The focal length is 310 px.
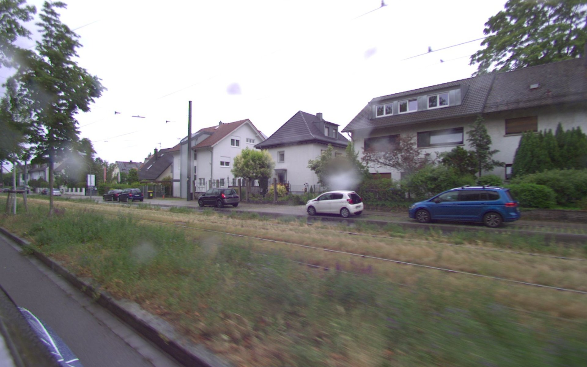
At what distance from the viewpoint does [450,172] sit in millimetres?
16879

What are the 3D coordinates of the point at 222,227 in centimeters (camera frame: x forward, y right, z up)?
(1158, -253, -164)

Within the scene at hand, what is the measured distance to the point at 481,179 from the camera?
18197 mm

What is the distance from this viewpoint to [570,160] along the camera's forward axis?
51.4 feet

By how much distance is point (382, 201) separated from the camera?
20.1 meters

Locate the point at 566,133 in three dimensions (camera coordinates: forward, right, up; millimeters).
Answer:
(16229, 14792, 2539)

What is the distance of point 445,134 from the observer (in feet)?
85.5

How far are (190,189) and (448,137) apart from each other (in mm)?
26787

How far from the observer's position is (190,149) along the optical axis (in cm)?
3493

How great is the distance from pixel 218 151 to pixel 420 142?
87.5 feet

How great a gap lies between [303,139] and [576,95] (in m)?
22.1

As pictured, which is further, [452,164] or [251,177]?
[251,177]

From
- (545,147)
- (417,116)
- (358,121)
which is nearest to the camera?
(545,147)

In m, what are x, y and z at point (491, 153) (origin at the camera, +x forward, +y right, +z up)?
(19.27, 12.82, 1.78)

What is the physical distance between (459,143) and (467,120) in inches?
60.6

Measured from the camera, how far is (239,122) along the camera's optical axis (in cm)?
4495

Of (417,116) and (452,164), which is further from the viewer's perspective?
(417,116)

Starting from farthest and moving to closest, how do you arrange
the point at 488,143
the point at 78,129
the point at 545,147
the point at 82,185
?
the point at 82,185 → the point at 488,143 → the point at 545,147 → the point at 78,129

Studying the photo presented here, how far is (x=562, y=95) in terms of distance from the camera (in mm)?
17848

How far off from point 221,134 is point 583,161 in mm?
38041

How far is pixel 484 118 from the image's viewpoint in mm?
20413

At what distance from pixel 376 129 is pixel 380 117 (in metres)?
1.86
